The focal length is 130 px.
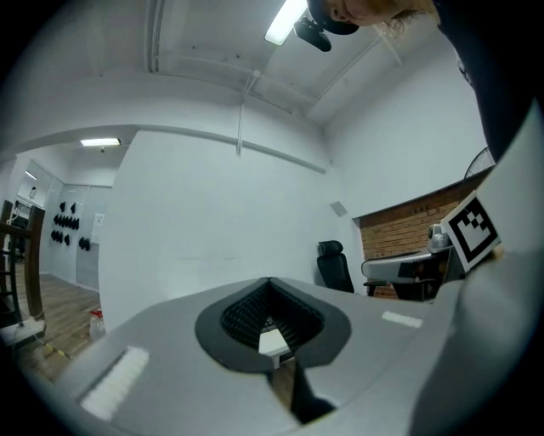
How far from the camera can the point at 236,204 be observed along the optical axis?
1.001 metres

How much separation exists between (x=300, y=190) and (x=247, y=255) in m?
0.874

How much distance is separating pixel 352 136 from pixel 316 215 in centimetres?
136.0

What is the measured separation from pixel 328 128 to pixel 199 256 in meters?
2.630

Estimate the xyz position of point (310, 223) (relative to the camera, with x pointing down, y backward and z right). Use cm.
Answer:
(7.6, -130.9, 41.9)

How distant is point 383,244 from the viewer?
1239 mm

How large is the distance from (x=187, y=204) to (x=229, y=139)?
73.8 centimetres

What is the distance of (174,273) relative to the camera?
0.684 metres

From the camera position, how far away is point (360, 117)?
1.372 metres

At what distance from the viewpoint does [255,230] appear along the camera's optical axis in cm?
101.9

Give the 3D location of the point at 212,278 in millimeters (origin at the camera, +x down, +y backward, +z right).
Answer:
(430, -788, -395)

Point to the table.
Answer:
(274, 342)

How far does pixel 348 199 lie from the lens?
1.584m

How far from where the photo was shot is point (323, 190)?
1552 millimetres

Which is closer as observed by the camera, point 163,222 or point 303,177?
point 163,222

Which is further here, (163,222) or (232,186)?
(232,186)

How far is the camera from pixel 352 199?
1538mm

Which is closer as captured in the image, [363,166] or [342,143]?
[363,166]
